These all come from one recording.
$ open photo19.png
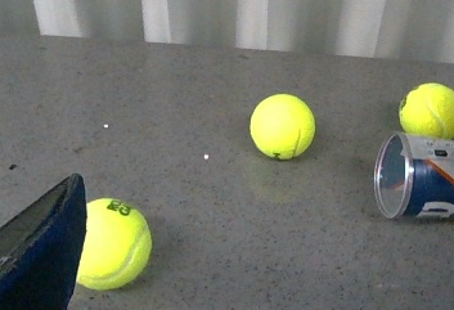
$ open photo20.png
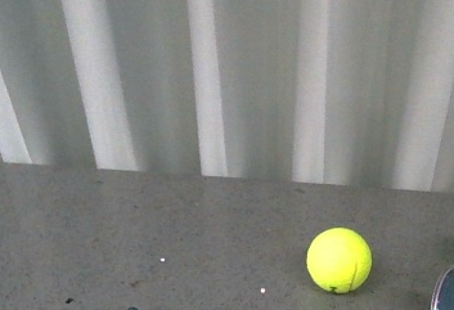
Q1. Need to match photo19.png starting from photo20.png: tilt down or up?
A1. Down.

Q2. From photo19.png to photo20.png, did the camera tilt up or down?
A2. Up.

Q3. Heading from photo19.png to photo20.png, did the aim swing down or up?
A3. Up.

